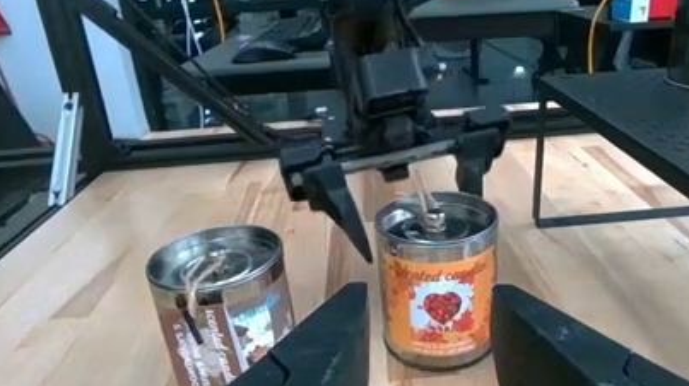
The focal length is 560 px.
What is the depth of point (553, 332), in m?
0.08
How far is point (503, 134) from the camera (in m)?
0.44
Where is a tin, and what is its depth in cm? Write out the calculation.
Location: (223, 330)
Opposite edges: (161, 329), (287, 294)
Apparent size = √((287 - 161)² + (329 - 294)²) = 131 px
Physical size ≈ 7.0 cm
Distance from the camera = focal length × physical size / apparent size = 560 × 7.0 / 131 = 29.9 cm
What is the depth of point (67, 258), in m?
0.54
